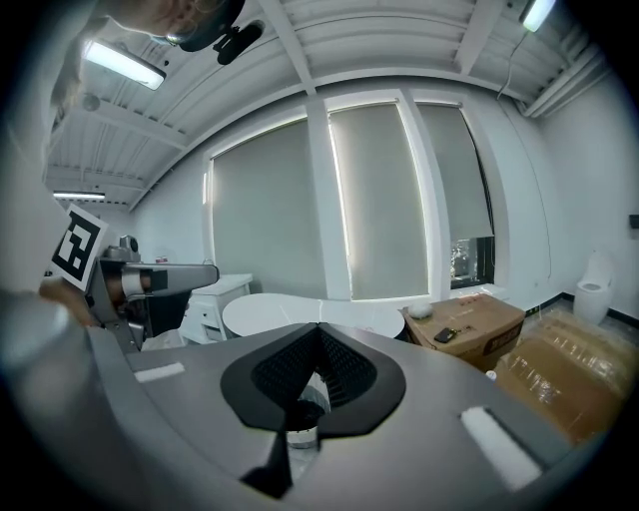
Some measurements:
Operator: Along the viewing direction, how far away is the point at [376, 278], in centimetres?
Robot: The camera is 138.4 cm from the point at [376, 278].
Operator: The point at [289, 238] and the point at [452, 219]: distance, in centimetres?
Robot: ~164.5 cm
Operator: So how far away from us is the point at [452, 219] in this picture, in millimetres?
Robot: It's roughly 1157 mm from the lens.
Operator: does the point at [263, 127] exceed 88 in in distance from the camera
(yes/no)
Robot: No.
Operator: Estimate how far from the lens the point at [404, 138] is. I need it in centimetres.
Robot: 120.3 cm, roughly.
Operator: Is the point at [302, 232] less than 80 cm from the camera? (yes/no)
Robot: No.
